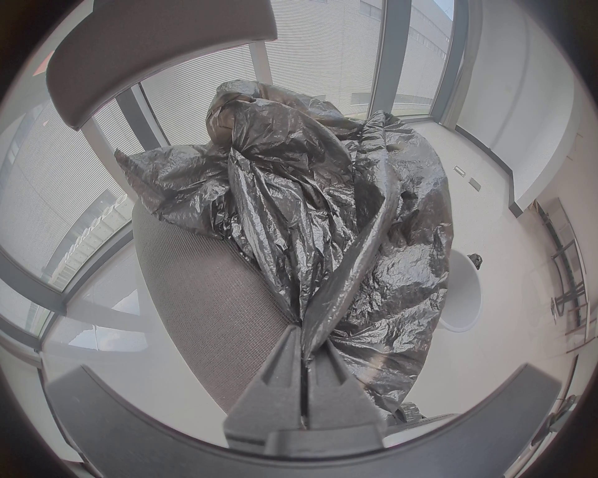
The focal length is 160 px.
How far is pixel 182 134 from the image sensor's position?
0.567 m

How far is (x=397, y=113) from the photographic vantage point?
121.6 centimetres

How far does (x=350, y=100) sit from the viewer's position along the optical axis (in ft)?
2.961

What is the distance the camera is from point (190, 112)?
516 mm

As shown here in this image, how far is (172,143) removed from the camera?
1.862 feet

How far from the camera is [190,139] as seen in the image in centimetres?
60.8
